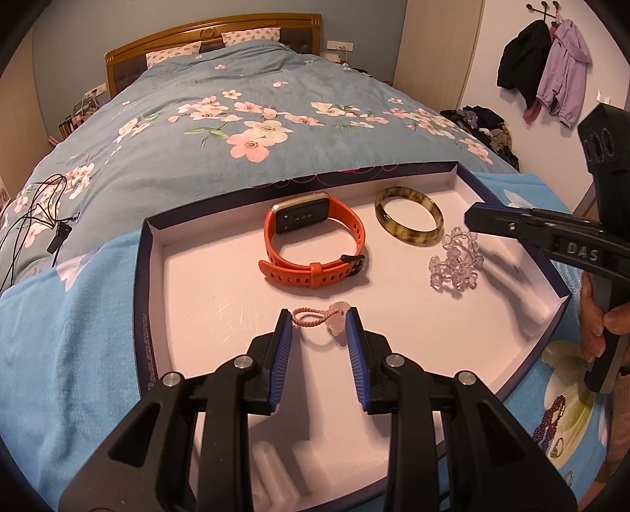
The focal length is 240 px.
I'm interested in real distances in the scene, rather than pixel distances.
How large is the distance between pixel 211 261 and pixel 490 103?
1.930 meters

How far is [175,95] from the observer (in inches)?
21.59

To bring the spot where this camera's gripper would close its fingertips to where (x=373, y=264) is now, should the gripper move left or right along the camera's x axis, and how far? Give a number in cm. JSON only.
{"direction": "right", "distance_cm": 3.8}

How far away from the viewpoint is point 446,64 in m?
1.306

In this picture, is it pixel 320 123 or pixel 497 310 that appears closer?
pixel 497 310

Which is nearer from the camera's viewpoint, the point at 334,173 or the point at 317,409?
the point at 317,409

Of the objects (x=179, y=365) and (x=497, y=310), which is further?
(x=497, y=310)

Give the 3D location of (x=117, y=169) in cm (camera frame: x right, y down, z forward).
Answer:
(-35.4, -14.8, 29.8)

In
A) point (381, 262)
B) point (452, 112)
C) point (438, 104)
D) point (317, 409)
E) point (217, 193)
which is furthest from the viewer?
point (438, 104)

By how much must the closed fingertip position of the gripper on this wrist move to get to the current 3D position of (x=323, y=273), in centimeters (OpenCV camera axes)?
(0.4, -2.4, 0.5)

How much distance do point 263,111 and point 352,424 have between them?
65.0 centimetres

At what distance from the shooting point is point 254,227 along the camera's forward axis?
6.79 inches

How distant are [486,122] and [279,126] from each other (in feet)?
4.800

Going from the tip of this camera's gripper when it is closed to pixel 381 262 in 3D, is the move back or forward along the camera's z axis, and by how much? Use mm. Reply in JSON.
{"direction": "forward", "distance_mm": 33}

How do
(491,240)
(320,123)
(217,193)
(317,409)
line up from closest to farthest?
(317,409) → (491,240) → (217,193) → (320,123)

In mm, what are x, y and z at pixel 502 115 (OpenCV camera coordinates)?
(1251, -940, 1078)

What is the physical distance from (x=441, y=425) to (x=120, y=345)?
0.643 feet

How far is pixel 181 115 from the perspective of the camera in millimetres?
402

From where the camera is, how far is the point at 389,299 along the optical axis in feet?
0.480

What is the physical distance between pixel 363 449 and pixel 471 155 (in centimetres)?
68.0

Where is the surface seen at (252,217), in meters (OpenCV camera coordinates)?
(-0.047, -0.026, 0.169)

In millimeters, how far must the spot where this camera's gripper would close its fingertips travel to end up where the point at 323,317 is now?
4

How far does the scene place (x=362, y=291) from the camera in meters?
0.148

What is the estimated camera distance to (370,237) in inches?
6.96

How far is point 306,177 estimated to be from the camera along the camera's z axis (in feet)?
0.558

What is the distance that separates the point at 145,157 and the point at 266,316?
37.3 cm

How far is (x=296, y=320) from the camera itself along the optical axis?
0.428 feet
